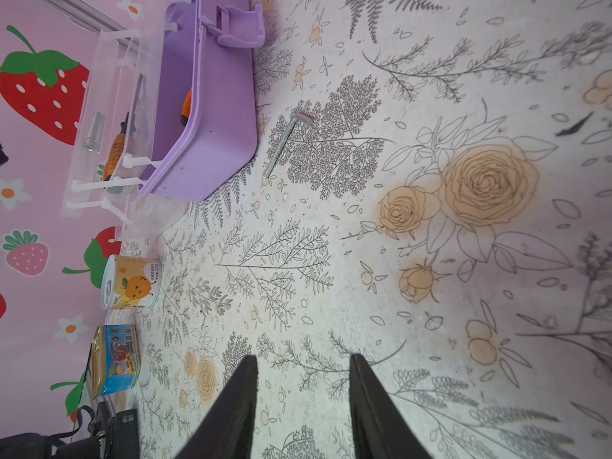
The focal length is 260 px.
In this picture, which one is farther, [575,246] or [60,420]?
[60,420]

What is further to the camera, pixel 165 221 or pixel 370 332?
pixel 165 221

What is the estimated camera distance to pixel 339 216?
183 millimetres

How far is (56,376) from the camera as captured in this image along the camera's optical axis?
1.997 feet

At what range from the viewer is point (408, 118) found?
0.16m

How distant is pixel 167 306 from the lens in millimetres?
367

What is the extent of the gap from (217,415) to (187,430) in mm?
281

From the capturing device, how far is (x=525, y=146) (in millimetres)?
117

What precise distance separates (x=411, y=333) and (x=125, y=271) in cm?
39.4

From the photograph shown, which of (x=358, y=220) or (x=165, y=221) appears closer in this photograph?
(x=358, y=220)

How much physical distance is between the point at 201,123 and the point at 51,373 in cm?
75.3

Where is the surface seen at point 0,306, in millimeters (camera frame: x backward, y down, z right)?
(-534, 151, -642)

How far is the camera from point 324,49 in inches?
8.72

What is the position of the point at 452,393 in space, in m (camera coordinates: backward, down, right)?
(-0.122, 0.071, 0.068)

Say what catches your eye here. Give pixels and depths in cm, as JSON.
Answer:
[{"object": "silver L-shaped hex key", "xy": [281, 146], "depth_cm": 23.7}]

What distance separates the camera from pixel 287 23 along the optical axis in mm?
269

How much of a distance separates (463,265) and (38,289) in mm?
821

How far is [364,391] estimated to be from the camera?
0.07 m
